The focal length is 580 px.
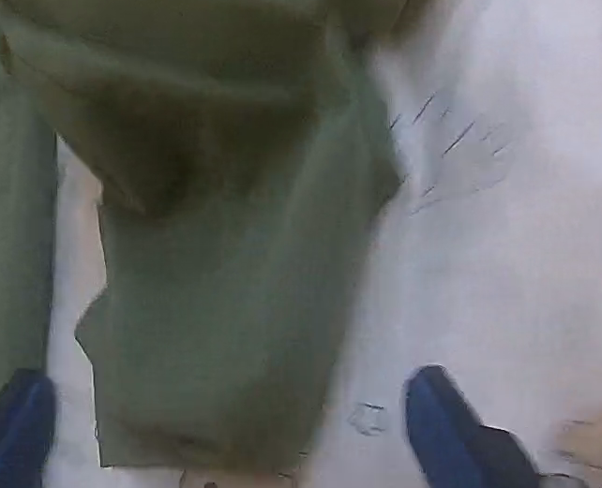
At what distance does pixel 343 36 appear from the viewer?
0.185 meters

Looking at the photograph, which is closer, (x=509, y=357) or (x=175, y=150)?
(x=509, y=357)

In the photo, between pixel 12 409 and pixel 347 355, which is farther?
pixel 347 355

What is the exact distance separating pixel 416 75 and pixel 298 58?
0.140 feet

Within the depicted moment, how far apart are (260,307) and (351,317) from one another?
3.6cm

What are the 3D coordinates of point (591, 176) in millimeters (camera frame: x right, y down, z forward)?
(82, -18, 147)

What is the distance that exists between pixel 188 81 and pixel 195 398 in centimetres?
9.3

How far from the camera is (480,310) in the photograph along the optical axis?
0.511ft

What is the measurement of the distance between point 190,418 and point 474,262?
90 millimetres

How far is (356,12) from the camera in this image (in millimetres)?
187

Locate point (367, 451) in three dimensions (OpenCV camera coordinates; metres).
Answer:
(0.020, 0.060, 0.160)

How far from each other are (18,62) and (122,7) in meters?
0.038

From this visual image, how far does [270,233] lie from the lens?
160mm

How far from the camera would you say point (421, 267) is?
16.9 cm

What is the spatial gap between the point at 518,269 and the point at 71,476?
7.78 inches

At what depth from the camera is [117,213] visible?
200 mm

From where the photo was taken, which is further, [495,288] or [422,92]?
[422,92]

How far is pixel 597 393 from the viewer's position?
0.131 metres

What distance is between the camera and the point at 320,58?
174mm

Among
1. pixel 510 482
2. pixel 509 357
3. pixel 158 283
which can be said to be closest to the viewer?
pixel 510 482

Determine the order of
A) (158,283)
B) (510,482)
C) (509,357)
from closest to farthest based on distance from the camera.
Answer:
(510,482) → (509,357) → (158,283)

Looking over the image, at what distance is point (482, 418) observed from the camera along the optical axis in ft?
0.481

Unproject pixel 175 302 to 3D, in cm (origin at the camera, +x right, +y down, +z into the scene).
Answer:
(-3.7, 1.7, 16.7)
